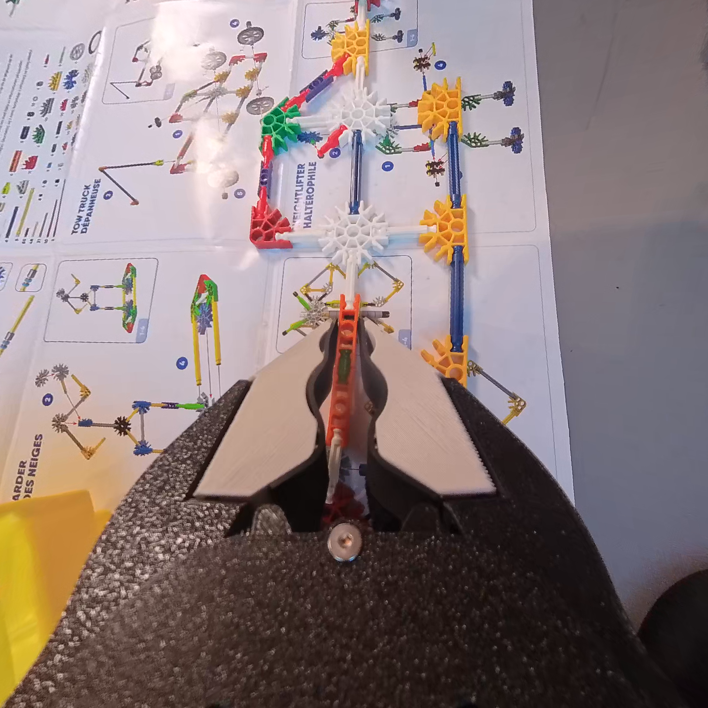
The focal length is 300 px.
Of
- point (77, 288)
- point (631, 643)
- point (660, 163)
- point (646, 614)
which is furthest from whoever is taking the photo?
point (77, 288)

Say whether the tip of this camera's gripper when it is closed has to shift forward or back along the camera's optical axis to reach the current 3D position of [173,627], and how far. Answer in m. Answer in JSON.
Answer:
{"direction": "back", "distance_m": 0.110}

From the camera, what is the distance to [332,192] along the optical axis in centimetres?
17.2

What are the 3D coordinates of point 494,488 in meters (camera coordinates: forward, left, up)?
(0.065, -0.031, -0.029)

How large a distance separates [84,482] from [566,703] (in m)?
0.205

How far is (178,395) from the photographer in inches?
6.22

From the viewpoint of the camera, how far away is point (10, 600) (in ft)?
0.322

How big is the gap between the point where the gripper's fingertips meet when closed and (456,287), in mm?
54

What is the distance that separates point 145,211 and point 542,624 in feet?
0.810

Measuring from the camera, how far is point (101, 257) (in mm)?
181

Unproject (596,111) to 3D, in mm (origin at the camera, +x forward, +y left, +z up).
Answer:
(160, -130, 130)

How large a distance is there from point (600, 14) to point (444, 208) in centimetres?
15.2

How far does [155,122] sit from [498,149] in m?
0.218

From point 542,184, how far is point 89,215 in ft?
0.884

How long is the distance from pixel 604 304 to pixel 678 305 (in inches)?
1.20

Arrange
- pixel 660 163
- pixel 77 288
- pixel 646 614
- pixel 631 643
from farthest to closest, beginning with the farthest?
pixel 77 288 → pixel 660 163 → pixel 646 614 → pixel 631 643

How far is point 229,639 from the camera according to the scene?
0.136ft

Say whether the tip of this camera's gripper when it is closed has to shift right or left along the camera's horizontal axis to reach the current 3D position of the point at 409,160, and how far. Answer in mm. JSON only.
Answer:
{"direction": "right", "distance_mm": 32}

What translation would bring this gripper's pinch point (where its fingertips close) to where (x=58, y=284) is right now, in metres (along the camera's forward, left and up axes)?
(0.028, 0.180, 0.028)

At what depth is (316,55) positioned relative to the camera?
192mm

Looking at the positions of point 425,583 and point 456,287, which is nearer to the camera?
point 425,583

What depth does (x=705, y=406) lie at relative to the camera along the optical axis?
4.99 inches

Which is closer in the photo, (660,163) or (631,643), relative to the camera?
(631,643)

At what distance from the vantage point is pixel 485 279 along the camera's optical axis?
151mm

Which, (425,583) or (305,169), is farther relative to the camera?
(305,169)

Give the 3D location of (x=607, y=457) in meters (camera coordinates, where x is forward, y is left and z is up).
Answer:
(0.128, -0.109, -0.045)

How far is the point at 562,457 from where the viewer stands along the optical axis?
0.428 feet
